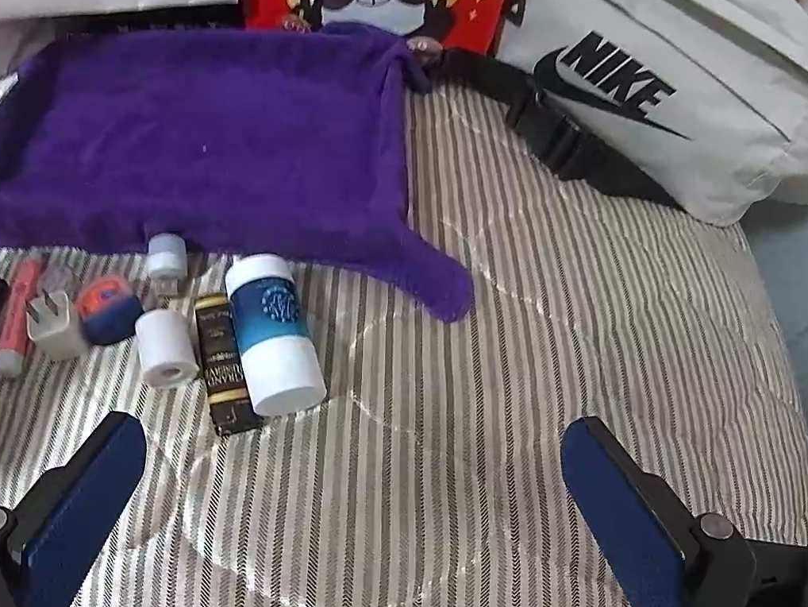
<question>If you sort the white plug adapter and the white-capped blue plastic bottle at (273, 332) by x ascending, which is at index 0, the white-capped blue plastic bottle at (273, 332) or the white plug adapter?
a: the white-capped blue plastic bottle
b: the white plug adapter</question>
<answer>b</answer>
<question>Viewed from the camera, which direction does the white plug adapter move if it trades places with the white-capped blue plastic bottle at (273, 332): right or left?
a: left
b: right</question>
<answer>b</answer>
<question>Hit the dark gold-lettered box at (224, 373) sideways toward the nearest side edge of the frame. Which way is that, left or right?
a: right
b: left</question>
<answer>b</answer>
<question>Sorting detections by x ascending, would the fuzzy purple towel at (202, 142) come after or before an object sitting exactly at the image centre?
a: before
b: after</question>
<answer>a</answer>
